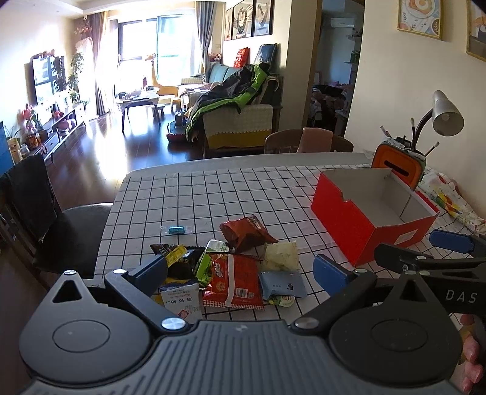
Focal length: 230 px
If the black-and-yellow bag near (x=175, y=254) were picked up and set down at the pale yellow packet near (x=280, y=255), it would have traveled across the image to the right.
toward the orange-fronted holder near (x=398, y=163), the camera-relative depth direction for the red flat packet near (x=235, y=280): farther
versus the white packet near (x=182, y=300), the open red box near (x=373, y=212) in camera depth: farther
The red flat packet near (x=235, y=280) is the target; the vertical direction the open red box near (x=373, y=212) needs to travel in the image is down.
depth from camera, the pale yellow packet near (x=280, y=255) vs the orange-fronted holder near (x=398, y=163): closer
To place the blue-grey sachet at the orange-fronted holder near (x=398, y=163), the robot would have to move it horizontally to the right in the image.
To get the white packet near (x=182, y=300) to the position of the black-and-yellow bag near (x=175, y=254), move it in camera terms 2.4 cm left, 6.0 cm up and 5.6 cm forward.
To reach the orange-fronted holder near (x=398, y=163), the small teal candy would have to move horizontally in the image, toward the right.
